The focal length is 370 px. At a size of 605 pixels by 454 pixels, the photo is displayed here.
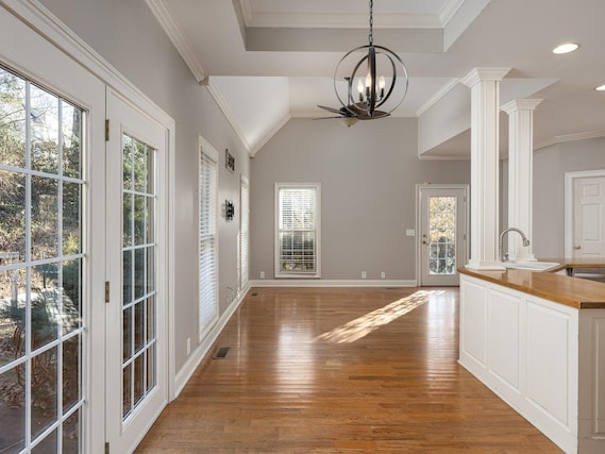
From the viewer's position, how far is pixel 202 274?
3713mm

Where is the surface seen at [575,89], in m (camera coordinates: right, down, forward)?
(2.82, -1.42, 3.94)

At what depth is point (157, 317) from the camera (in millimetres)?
2456

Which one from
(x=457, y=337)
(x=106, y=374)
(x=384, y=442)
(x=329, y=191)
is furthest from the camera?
(x=329, y=191)

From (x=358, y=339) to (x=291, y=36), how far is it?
3140mm

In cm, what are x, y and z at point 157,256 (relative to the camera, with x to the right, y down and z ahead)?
(-98, 20, 247)

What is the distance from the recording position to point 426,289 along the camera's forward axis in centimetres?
734

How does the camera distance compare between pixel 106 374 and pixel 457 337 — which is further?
pixel 457 337

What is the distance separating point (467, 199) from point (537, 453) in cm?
623

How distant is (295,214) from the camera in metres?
7.73

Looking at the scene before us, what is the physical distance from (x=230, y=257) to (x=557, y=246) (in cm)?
546

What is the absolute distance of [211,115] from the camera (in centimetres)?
401

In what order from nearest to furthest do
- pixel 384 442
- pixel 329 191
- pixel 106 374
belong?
pixel 106 374, pixel 384 442, pixel 329 191

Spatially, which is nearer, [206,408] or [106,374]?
[106,374]

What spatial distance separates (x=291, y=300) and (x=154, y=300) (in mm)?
4038

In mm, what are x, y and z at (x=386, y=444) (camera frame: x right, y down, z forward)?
(495, 1291, 2215)

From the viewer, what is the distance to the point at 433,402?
2.75 m

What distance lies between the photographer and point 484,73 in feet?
11.0

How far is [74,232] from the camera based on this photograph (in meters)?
1.54

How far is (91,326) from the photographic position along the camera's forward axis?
1648 millimetres

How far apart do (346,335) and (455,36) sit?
316cm

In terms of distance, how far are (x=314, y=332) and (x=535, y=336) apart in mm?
2484

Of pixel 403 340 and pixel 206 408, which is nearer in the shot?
pixel 206 408
